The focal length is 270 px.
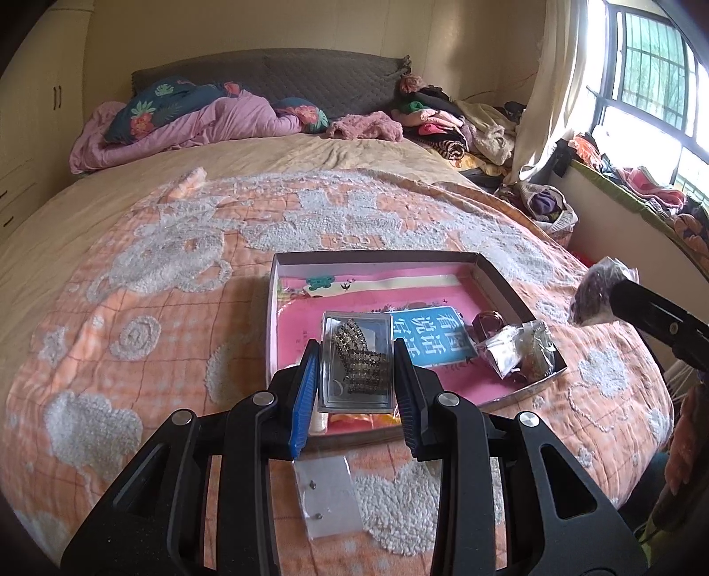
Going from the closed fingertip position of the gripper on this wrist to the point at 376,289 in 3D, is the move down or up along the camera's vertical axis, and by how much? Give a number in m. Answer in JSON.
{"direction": "up", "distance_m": 0.026}

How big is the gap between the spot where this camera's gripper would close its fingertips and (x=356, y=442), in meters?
0.102

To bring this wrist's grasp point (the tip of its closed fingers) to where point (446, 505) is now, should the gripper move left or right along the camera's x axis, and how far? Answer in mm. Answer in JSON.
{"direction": "right", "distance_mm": 22}

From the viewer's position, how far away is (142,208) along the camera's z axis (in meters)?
0.482

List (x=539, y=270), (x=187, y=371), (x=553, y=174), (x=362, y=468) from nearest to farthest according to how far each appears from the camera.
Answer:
(x=362, y=468) < (x=187, y=371) < (x=539, y=270) < (x=553, y=174)

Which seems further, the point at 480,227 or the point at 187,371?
the point at 480,227

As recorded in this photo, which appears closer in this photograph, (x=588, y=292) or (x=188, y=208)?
(x=588, y=292)

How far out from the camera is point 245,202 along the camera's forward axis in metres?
0.528

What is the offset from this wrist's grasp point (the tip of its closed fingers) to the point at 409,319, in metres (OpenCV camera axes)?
(0.065, 0.008, 0.181)

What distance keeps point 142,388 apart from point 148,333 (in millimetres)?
75

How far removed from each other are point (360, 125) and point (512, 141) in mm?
1008

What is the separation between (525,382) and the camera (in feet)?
0.798

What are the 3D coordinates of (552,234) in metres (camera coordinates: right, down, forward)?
(1.103, -0.269, 1.211)

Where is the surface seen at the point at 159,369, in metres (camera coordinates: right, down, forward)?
(-0.197, 0.088, 0.215)

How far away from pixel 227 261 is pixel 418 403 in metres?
0.358

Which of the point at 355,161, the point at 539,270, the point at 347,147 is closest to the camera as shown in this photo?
the point at 539,270

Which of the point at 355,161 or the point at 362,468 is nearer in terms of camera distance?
the point at 362,468

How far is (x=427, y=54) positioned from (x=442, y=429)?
2.548m

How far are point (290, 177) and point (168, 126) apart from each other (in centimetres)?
93.5

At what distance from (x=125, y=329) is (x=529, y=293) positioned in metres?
0.587

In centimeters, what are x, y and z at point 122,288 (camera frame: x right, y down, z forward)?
(-32.5, 0.8, 28.2)

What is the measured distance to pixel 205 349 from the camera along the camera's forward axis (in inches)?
9.68

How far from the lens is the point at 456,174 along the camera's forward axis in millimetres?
934

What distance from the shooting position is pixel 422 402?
7.8cm

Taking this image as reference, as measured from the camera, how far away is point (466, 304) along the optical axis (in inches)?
13.71

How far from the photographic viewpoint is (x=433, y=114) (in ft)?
4.589

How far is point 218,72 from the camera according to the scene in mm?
1326
